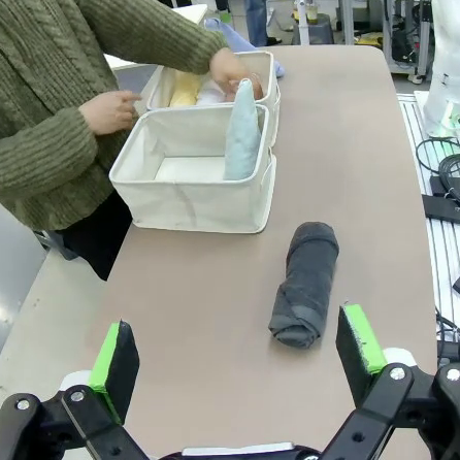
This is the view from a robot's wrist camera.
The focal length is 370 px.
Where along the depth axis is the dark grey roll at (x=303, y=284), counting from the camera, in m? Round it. The camera is 0.53 m from the dark grey roll at (x=303, y=284).
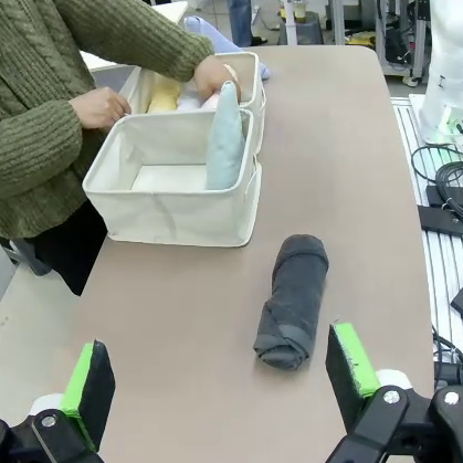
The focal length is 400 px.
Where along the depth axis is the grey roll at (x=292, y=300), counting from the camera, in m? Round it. The camera is 0.53 m from the grey roll at (x=292, y=300).
